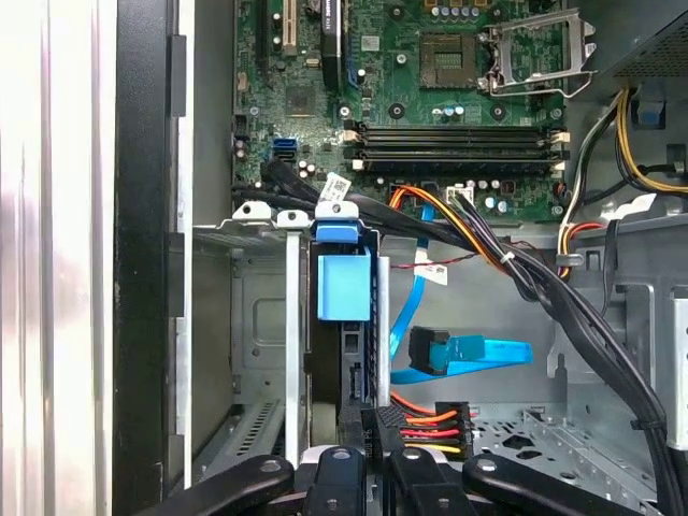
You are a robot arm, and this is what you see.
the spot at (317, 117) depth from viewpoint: 31.3 cm
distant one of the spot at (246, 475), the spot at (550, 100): The spot at (550, 100)
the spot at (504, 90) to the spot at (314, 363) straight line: 25.3 cm
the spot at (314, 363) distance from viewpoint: 17.5 cm
